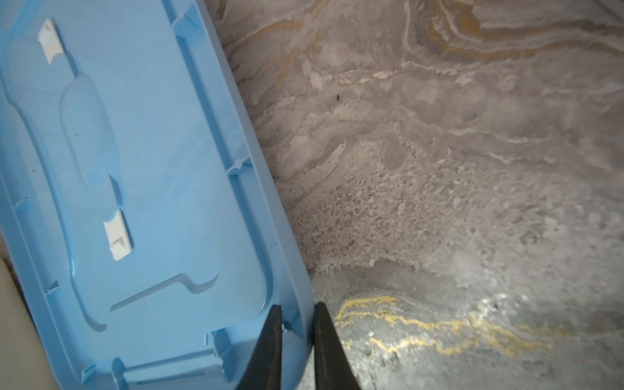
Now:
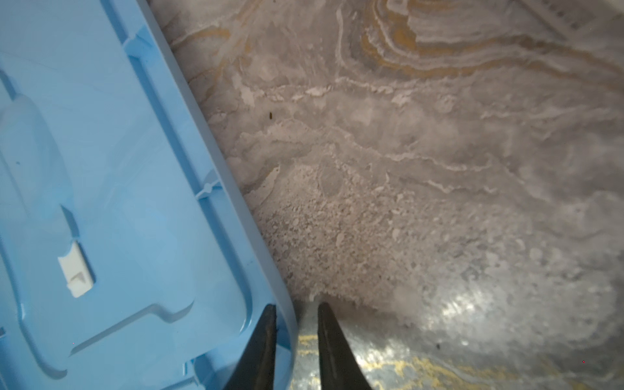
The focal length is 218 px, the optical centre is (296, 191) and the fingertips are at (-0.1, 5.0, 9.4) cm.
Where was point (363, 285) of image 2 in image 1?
[423, 251]
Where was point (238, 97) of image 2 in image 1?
[307, 82]
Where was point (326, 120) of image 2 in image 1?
[391, 100]
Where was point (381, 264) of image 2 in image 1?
[441, 230]
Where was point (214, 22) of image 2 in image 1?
[287, 16]
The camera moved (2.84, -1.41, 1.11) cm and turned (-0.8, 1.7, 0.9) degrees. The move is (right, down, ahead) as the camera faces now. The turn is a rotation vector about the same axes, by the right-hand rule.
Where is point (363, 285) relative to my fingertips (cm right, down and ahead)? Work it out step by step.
Match in image 1: (423, 251)
Lens distortion: small
Without the rotation = (423, 251) rotated by (0.8, -1.7, -0.9) degrees = (415, 245)
Disparity in x = 415 - 363 = 52 px
Pixels from centre = 415 - 296 = 119 px
Depth = (focal length * move right - pixels from centre * move ahead) / disparity = (218 * 2.84 - 119 * 1.11) / 52 = (619.12 - 132.09) / 52 = 487.03 / 52 = 9.4 cm
Right of the camera ~ 2.9 cm
Down from the camera ~ 3.8 cm
Offset = (right, down, depth) - fingertips = (2.9, 3.8, 9.4) - (-0.1, 5.0, 9.4) = (3.0, -1.2, 0.0) cm
If I closed now, would that point be between the fingertips? maybe
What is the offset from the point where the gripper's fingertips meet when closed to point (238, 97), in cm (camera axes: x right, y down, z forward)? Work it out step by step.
Match in image 1: (307, 82)
Lens distortion: small
Without the rotation = (307, 82) rotated by (0.8, -1.7, -0.9) degrees = (299, 78)
Disparity in x = 299 - 238 = 61 px
Pixels from centre = 299 - 296 = 3 px
Depth = (focal length * move right - pixels from centre * move ahead) / disparity = (218 * 2.84 - 3 * 1.11) / 61 = (619.12 - 3.33) / 61 = 615.79 / 61 = 10.1 cm
Right of the camera ~ -2.7 cm
Down from the camera ~ -4.1 cm
Offset = (right, down, depth) - fingertips = (-2.7, -4.1, 10.1) - (-0.1, 5.0, 9.4) = (-2.6, -9.1, 0.7) cm
If I closed now, would that point be between the fingertips? no
